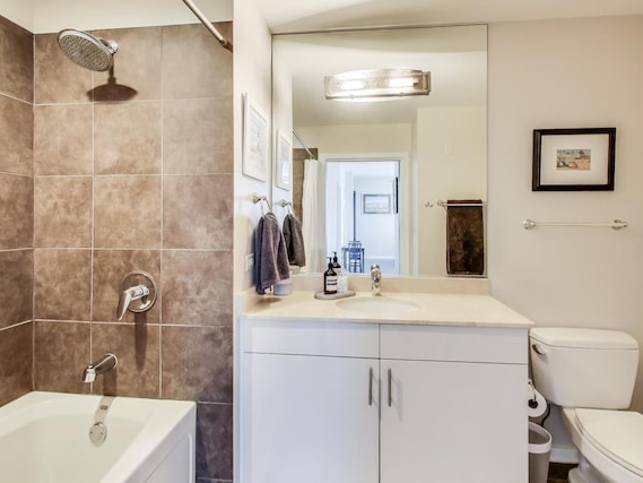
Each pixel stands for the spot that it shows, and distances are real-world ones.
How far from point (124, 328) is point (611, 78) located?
2.77 m

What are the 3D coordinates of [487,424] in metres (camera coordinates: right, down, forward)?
(0.66, 0.73, 1.27)

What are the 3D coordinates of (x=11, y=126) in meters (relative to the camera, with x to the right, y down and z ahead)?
(-1.30, -0.49, 1.39)

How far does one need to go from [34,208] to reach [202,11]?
1155mm

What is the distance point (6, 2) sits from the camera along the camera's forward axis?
1373mm

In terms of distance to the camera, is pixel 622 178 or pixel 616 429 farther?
pixel 622 178

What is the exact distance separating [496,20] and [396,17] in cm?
56

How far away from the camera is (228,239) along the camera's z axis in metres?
1.39

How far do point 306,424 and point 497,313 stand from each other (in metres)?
0.94

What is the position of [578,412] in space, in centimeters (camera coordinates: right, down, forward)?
(121, 80, 150)

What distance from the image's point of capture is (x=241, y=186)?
1456 millimetres

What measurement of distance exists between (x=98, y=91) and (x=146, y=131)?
0.29 metres

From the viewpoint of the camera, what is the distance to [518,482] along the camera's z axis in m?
1.25

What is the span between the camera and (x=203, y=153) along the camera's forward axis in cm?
140

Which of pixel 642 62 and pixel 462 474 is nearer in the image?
pixel 462 474

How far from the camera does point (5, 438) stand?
4.09 ft

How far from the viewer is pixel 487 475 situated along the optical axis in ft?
4.13

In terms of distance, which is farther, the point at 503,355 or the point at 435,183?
the point at 435,183

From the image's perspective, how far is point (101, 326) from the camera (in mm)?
1476

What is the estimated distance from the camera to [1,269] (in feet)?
4.47

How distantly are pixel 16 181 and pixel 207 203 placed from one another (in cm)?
82
